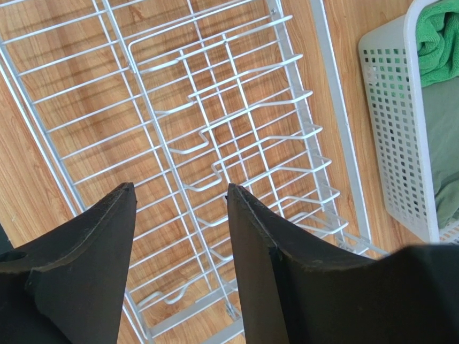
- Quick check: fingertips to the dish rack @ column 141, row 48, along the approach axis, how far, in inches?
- 9 in
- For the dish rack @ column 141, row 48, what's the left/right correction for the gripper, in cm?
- left 4 cm
